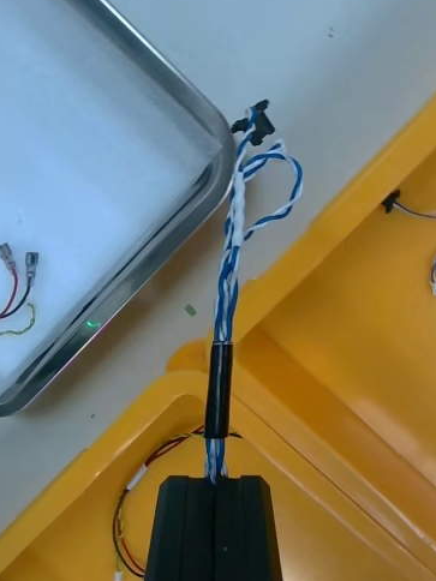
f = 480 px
Depth comparison of the spot at pixel 204,387 and the spot at pixel 100,529: the farther is the spot at pixel 100,529.
The depth of the spot at pixel 13,208 is 0.306 m.
The spot at pixel 157,361 sits 0.335 m from the camera.
Measured from the camera, the spot at pixel 142,263 is 0.281 m away.
The spot at pixel 54,27 lies at roughly 0.275 m from the camera.
